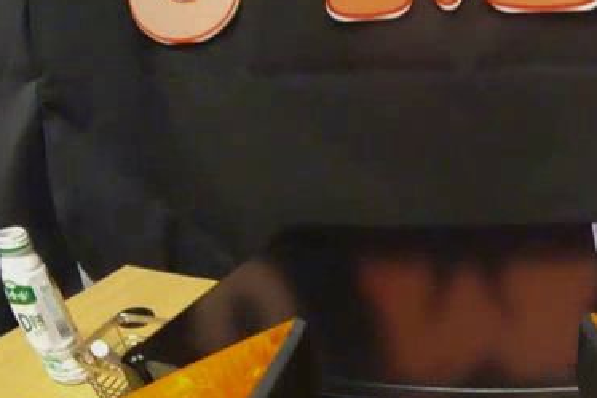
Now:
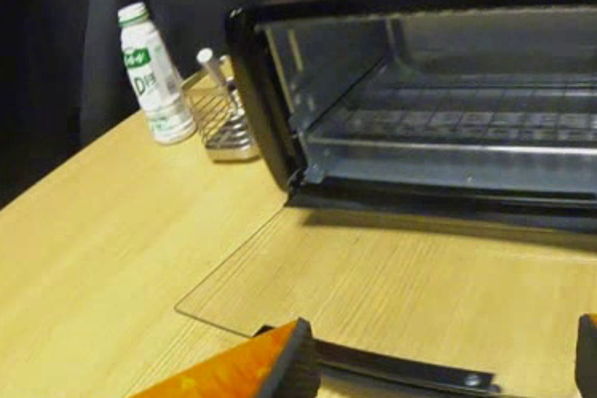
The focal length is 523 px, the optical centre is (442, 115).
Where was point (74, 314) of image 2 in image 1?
out of view
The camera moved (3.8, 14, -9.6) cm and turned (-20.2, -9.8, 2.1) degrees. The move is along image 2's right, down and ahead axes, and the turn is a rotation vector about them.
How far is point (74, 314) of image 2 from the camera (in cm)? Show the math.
Same point in image 1: out of view, so can't triangulate
Estimated depth ≈ 32.9 cm
